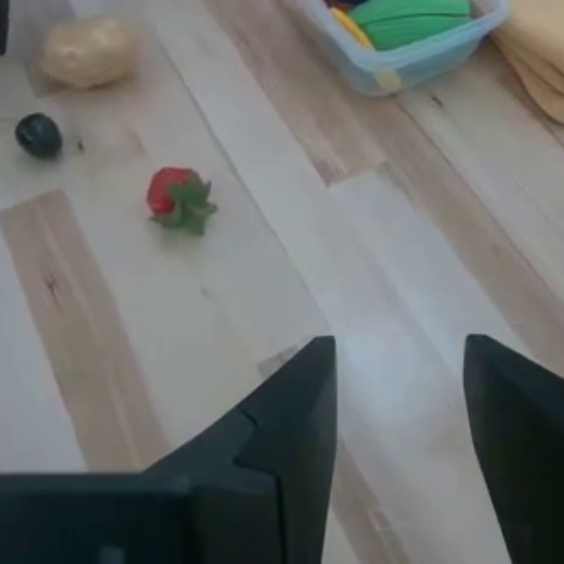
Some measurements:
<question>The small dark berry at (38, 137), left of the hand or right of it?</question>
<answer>left</answer>
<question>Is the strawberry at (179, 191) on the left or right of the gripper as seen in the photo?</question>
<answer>left</answer>
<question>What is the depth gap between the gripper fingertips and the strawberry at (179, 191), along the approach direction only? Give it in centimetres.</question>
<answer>19.8 cm</answer>
